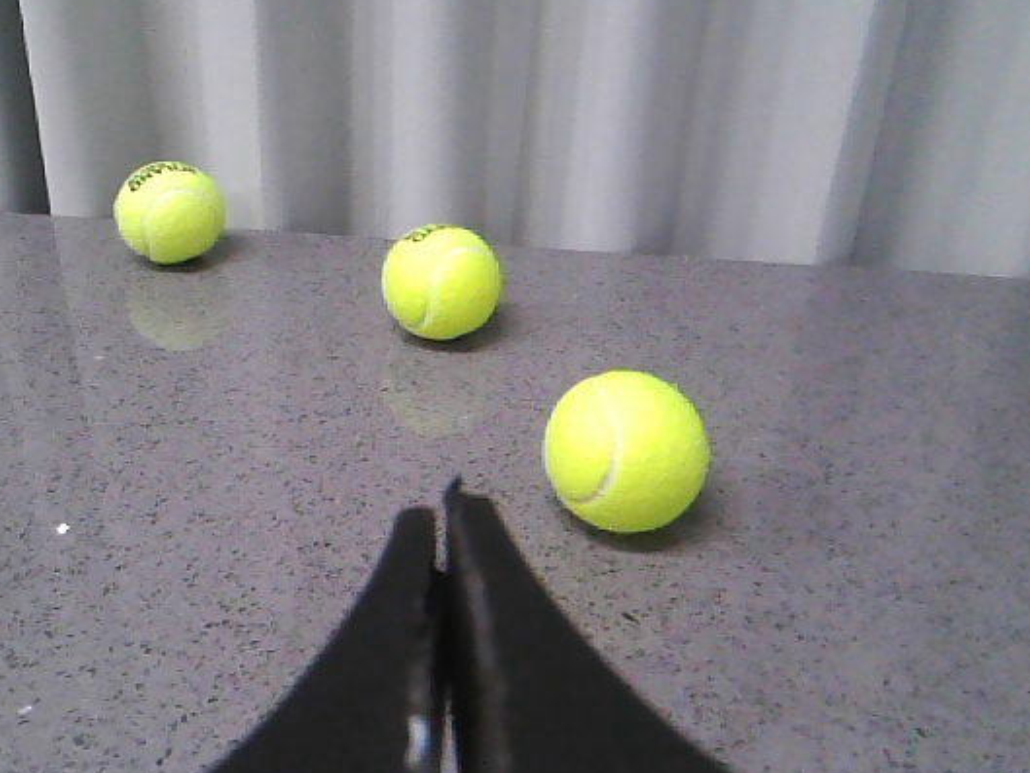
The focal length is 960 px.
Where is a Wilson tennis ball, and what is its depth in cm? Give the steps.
Pixel: (170, 207)
Edge pixels: (132, 175), (208, 250)
Size in pixels = sqrt((208 - 132)^2 + (250 - 175)^2) = 107 px
Physical size: about 6.7 cm
Distance = focal length * physical size / size in pixels = 960 * 6.7 / 107 = 60.1 cm
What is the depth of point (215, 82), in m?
0.667
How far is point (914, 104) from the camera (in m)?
0.664
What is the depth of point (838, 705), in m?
0.326
